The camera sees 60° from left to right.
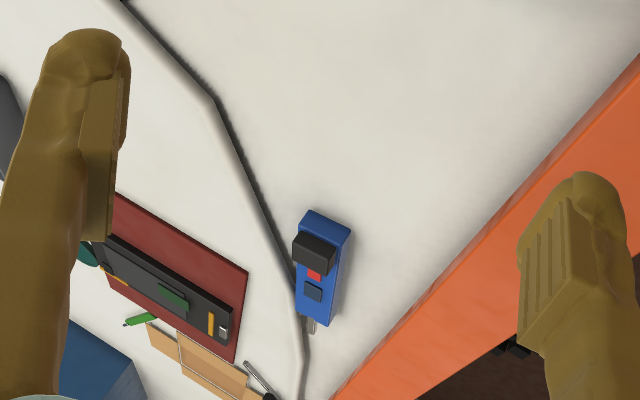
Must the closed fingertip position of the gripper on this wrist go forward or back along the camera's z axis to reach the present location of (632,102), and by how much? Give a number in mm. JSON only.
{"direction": "forward", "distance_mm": 77}

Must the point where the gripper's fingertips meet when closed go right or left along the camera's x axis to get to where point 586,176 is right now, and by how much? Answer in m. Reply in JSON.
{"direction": "right", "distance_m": 0.056}

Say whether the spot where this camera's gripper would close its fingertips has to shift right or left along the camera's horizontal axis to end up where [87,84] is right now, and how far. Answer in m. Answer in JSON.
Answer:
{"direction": "left", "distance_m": 0.050}

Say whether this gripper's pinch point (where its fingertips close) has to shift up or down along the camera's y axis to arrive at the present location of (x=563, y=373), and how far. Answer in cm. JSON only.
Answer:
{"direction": "down", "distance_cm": 4.3}

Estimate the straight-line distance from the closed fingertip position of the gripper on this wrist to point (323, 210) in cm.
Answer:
28.8

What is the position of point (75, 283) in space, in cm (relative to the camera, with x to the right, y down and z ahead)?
(-46.3, 15.8, 104.9)

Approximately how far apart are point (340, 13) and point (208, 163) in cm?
21.6

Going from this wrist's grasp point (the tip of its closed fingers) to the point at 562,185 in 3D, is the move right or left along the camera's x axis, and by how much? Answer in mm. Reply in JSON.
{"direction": "right", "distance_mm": 52}

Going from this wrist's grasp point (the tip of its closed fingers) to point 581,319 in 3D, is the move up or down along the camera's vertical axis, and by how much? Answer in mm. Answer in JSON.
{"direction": "down", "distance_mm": 33}

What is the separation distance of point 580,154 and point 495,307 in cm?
14.9

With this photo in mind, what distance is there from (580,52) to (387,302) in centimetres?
29.4

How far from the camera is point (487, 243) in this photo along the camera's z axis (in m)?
0.317

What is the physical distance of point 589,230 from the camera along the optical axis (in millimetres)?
118

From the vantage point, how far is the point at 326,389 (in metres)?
0.748

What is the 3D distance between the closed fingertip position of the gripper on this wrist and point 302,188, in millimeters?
280

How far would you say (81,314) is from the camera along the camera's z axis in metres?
1.256

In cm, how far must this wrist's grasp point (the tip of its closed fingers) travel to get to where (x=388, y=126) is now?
19.1

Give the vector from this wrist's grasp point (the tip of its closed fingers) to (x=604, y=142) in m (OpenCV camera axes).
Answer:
(0.113, -0.013, 0.096)

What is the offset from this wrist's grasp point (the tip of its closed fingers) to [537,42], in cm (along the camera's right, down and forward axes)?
(8.8, -5.6, 10.3)

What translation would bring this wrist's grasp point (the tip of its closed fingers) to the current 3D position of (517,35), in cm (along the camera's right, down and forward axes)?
(8.0, -6.0, 10.5)
